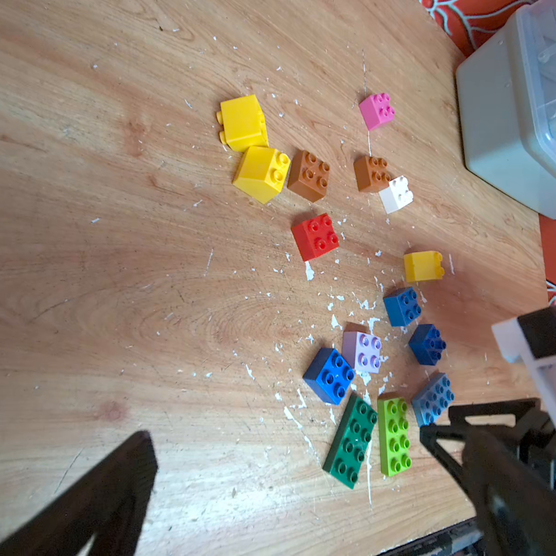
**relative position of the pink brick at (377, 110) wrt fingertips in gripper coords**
right: 83 millimetres, up: 78 millimetres and forward: 338 millimetres

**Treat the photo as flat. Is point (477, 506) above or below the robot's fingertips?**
below

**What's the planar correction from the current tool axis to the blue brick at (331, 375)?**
right: 21 millimetres and down: 103 millimetres

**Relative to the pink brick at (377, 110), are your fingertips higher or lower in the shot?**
lower

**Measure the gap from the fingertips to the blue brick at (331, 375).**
roughly 168 millimetres

